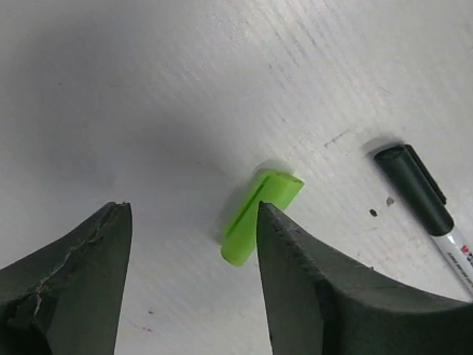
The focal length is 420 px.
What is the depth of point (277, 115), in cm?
15.5
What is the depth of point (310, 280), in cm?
8.2
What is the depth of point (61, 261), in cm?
9.0
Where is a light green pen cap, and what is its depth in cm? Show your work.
Position in the image: (276, 188)
Endpoints: (223, 257), (286, 173)
Apparent size = √((286 − 223)² + (257 − 173)²) = 105 px
Actual size ≈ 4.2 cm
Distance = focal length × actual size ÷ apparent size = 420 × 4.2 ÷ 105 = 16.8 cm
